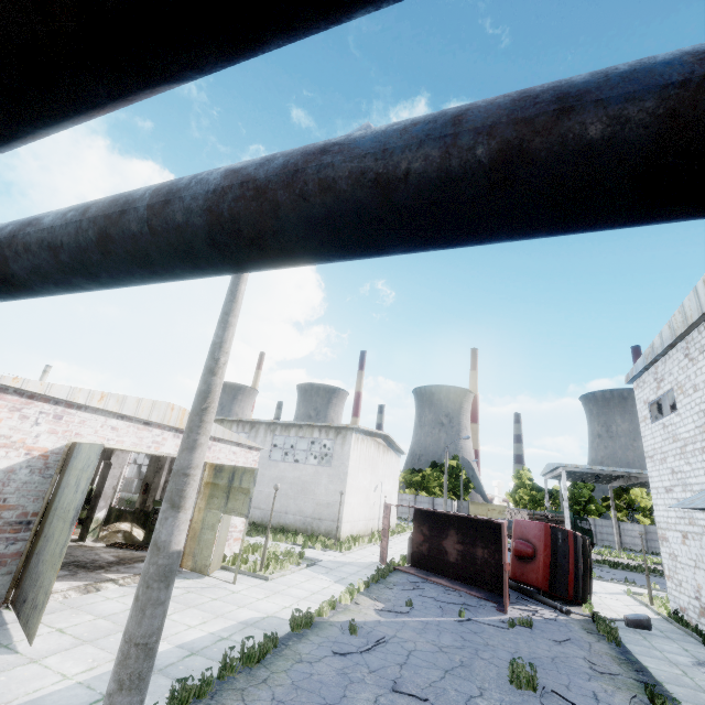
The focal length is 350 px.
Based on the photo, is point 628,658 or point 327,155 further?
point 628,658

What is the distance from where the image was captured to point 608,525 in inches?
2047

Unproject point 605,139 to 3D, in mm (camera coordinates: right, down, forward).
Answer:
(857, -722, 1194)

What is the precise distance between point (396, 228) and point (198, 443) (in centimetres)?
509

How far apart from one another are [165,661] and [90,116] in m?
9.63

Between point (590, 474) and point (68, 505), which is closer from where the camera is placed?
point (68, 505)

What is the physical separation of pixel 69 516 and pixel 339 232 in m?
9.90

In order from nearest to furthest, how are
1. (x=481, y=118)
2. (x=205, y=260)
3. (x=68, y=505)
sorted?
(x=481, y=118)
(x=205, y=260)
(x=68, y=505)

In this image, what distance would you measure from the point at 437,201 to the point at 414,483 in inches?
2417

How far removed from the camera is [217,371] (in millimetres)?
5914

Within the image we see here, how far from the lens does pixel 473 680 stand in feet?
26.2

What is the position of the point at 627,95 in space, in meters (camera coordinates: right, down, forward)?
(0.91, -0.85, 1.17)

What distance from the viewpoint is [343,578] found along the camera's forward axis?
15.2m

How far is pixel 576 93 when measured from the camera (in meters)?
1.24

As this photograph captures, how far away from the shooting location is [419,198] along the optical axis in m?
1.45

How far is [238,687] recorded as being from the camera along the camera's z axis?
6.58 metres

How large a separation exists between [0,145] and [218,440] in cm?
1527

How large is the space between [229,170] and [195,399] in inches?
185

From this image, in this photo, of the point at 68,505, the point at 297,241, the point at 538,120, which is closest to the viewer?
the point at 538,120

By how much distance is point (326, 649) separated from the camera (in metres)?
8.56

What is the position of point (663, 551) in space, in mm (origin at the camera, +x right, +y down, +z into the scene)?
(14594, 9325, 16531)

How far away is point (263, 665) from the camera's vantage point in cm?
746

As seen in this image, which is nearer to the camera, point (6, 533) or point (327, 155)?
point (327, 155)
